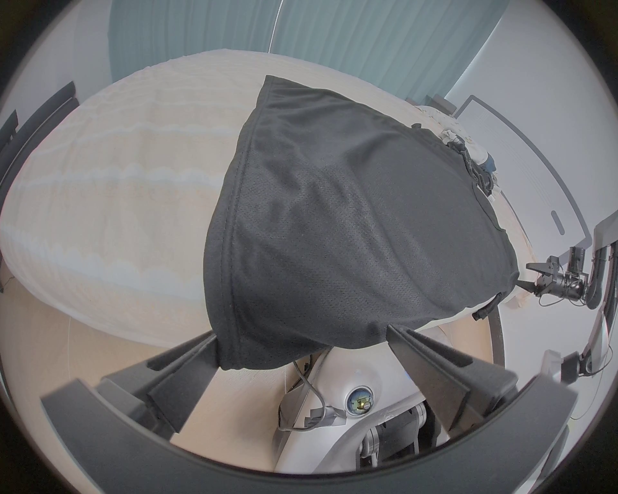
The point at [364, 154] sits 182 millimetres from the camera.
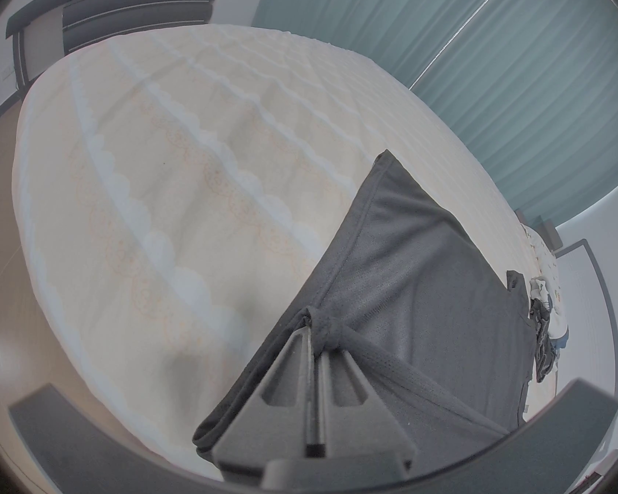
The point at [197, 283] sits 94 millimetres from the camera.
